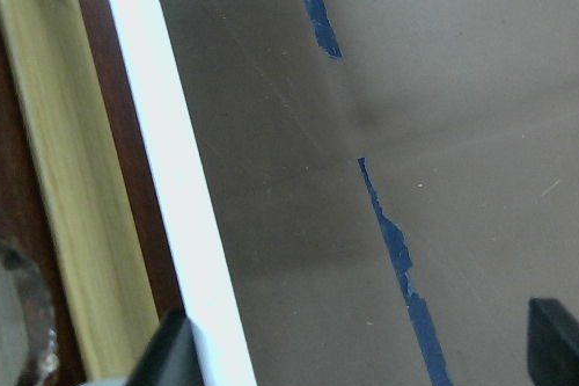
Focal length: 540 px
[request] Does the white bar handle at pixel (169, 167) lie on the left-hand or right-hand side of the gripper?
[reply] Easy: left.
